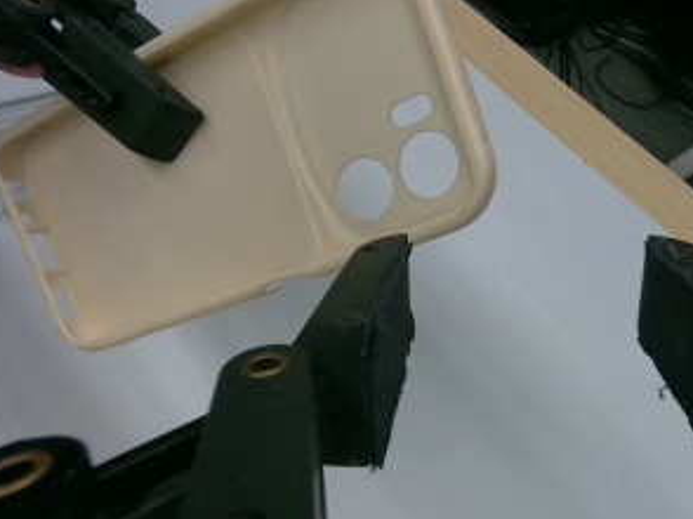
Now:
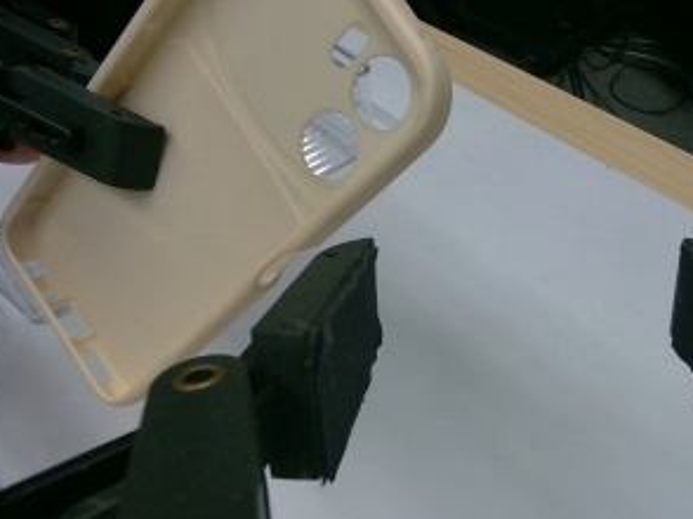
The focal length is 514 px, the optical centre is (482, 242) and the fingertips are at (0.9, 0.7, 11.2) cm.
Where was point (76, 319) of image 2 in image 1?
[51, 250]
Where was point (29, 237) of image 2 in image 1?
[18, 157]
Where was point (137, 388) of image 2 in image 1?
[106, 338]
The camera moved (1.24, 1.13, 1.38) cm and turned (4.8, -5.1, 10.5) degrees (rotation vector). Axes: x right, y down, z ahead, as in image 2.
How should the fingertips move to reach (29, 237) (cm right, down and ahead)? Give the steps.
Match in image 1: (18, 157)
Lens distortion: small
Without the rotation = (18, 157) rotated by (-4.8, 5.1, -10.5) degrees = (93, 280)
Shift in x = 93 - 29 = 64 px
Pixels from centre = 93 - 482 = -389 px
Depth = (focal length * move right - pixels from centre * move ahead) / shift = (514 * 1.24 - (-389) * 1.38) / 64 = (637.36 - (-536.82)) / 64 = 1174.18 / 64 = 18.3 cm
Right of the camera: about -16.3 cm
Down from the camera: about -0.2 cm
From the fingertips = (right, down, depth) - fingertips = (-16.3, -0.2, 18.3) - (0.9, 0.7, 11.2) = (-17.2, -0.9, 7.1) cm
If I closed now, would that point be between the fingertips? no
